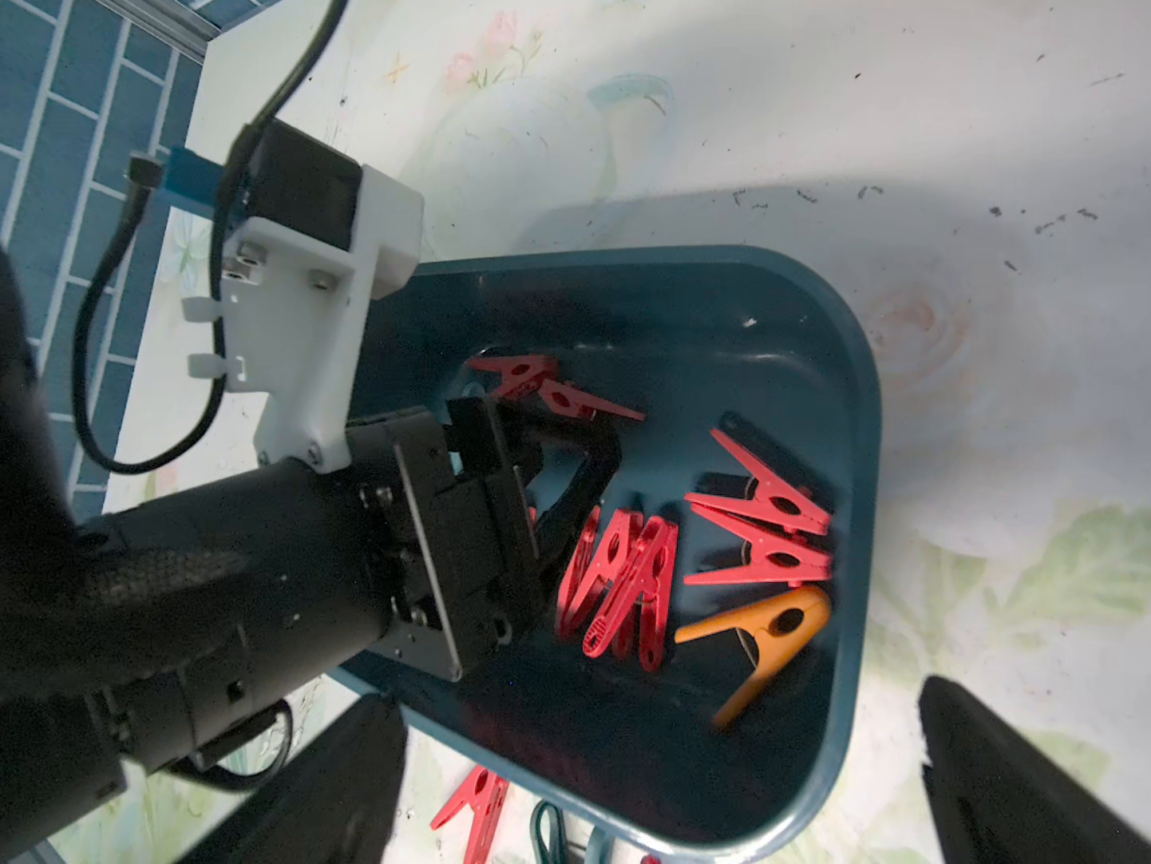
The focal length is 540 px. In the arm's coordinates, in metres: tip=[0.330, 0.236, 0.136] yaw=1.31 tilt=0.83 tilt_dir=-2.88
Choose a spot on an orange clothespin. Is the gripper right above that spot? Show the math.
Orange clothespin: pixel (763, 619)
Spot straight below the gripper: (798, 625)
Error right in the picture ~ -0.012 m
Error up in the picture ~ 0.001 m
Picture right, in the arm's axes = (cos(yaw), sin(yaw)) = (cos(1.31), sin(1.31)) = (0.258, 0.966)
Picture up, in the arm's axes = (-sin(yaw), cos(yaw)) = (-0.966, 0.258)
Move = error right * picture right + error up * picture up = -0.012 * (0.258, 0.966) + 0.001 * (-0.966, 0.258) = (-0.004, -0.011) m
New position = tip + move = (0.330, 0.236) + (-0.004, -0.011) = (0.326, 0.225) m
Length of the move = sqrt((-0.004)**2 + (-0.011)**2) = 0.012 m
Lined up (within 0.02 m)? 0.012 < 0.02, so yes
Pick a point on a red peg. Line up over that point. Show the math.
Red peg: pixel (779, 559)
Spot straight below the gripper: (798, 625)
Error right in the picture ~ -0.007 m
Error up in the picture ~ 0.021 m
Picture right, in the arm's axes = (cos(yaw), sin(yaw)) = (cos(1.31), sin(1.31)) = (0.258, 0.966)
Picture up, in the arm's axes = (-sin(yaw), cos(yaw)) = (-0.966, 0.258)
Move = error right * picture right + error up * picture up = -0.007 * (0.258, 0.966) + 0.021 * (-0.966, 0.258) = (-0.022, -0.001) m
New position = tip + move = (0.330, 0.236) + (-0.022, -0.001) = (0.308, 0.235) m
Length of the move = sqrt((-0.022)**2 + (-0.001)**2) = 0.022 m
Lined up already (within 0.02 m)? 0.022 >= 0.02, so no
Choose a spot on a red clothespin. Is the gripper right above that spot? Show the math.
Red clothespin: pixel (481, 792)
Spot straight below the gripper: (798, 625)
Error right in the picture ~ -0.145 m
Error up in the picture ~ -0.077 m
Picture right, in the arm's axes = (cos(yaw), sin(yaw)) = (cos(1.31), sin(1.31)) = (0.258, 0.966)
Picture up, in the arm's axes = (-sin(yaw), cos(yaw)) = (-0.966, 0.258)
Move = error right * picture right + error up * picture up = -0.145 * (0.258, 0.966) + (-0.077) * (-0.966, 0.258) = (0.037, -0.160) m
New position = tip + move = (0.330, 0.236) + (0.037, -0.160) = (0.367, 0.076) m
Length of the move = sqrt(0.037**2 + (-0.160)**2) = 0.164 m
Lined up (within 0.02 m)? 0.164 >= 0.02, so no
